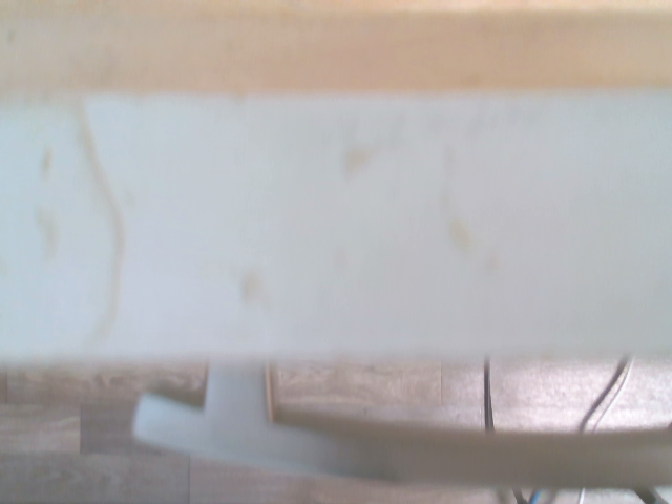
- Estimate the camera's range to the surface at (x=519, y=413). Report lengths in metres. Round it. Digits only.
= 0.86
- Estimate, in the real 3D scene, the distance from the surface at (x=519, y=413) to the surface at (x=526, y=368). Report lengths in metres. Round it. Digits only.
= 0.06
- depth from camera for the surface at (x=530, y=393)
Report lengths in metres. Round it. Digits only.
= 0.87
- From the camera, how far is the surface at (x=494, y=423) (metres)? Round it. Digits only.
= 0.86
